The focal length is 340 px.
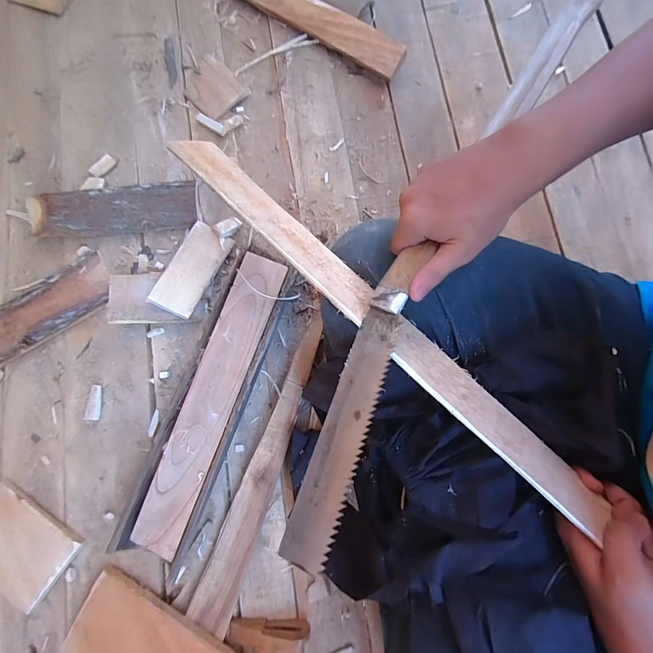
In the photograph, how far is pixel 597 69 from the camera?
24.1cm

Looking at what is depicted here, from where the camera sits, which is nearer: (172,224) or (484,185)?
(484,185)

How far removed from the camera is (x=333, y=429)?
9.79 inches

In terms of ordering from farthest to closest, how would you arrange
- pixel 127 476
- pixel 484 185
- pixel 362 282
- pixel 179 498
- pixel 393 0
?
pixel 393 0 > pixel 127 476 > pixel 179 498 > pixel 362 282 > pixel 484 185

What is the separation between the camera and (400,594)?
0.962 feet

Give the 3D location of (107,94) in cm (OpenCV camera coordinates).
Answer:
(-37.9, -40.3, 59.5)

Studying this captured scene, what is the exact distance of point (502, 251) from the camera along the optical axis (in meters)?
0.34

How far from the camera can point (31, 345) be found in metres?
0.50

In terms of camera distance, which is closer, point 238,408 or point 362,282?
point 362,282

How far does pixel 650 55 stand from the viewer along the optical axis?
8.77 inches

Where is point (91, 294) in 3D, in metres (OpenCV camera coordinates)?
(-0.345, -0.048, 0.504)

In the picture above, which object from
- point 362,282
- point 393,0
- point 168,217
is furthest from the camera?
point 393,0

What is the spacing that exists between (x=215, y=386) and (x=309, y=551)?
27.0 cm

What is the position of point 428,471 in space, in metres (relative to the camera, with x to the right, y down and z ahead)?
(0.089, 0.127, 0.300)

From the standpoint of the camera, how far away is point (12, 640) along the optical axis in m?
0.43

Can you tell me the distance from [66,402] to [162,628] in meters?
0.32

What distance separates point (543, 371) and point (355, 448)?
7.04 inches

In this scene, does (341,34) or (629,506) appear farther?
(341,34)

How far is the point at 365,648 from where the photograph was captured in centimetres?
43.2

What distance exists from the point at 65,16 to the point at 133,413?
0.73 metres

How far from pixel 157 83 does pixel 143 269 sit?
13.47 inches

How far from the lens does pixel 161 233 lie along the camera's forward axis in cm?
53.8

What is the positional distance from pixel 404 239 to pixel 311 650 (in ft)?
1.66
